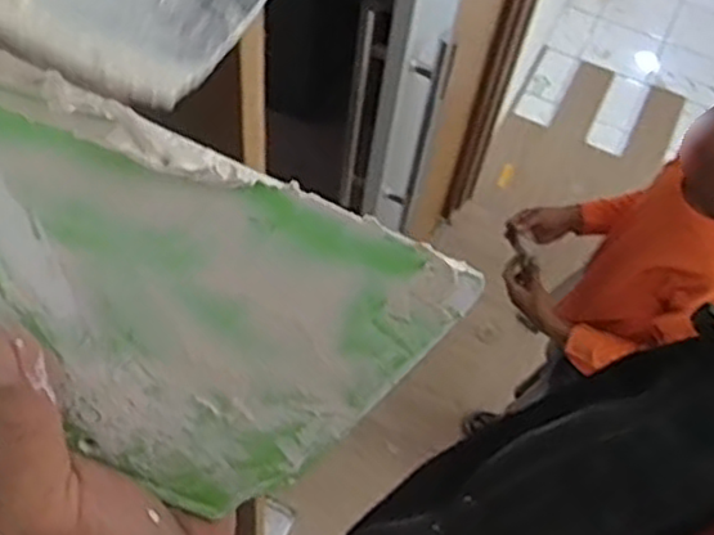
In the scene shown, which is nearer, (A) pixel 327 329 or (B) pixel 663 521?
(A) pixel 327 329

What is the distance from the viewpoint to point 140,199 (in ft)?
0.795

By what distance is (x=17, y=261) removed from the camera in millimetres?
254

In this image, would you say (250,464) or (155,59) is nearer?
(155,59)

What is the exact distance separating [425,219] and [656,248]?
141.9cm

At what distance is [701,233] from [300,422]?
1.276 metres

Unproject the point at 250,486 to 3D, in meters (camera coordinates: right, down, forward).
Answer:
(-0.038, 0.077, 0.298)

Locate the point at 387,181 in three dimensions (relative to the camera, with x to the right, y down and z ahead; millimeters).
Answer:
(68, -190, 1892)

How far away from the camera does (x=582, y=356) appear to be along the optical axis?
1.701 m

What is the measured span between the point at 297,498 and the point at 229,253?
2.361m

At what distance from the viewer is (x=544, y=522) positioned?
0.351 meters

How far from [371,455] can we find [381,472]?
2.29 inches

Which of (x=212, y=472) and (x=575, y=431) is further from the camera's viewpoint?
(x=575, y=431)

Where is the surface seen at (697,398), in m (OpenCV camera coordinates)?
(0.136, 0.052, 0.349)

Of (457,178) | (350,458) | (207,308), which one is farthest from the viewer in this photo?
(457,178)

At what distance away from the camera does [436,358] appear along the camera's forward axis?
2.737 meters

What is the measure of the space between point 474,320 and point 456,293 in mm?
2542

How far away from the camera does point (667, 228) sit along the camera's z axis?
153.9 centimetres

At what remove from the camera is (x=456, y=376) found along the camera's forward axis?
278.8cm

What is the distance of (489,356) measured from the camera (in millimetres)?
2797

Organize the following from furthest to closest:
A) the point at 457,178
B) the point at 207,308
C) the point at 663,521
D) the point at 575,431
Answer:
the point at 457,178
the point at 575,431
the point at 663,521
the point at 207,308

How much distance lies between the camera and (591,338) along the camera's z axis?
1672mm

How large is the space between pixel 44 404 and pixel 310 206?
10.6cm
